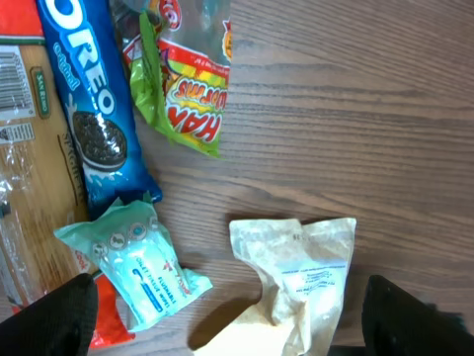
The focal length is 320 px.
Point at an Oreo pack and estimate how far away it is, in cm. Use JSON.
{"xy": [85, 60], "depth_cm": 21.6}
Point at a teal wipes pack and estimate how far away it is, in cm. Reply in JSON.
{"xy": [122, 240], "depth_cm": 23.7}
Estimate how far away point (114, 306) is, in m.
0.270
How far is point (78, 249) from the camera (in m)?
0.243
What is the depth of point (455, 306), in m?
0.405
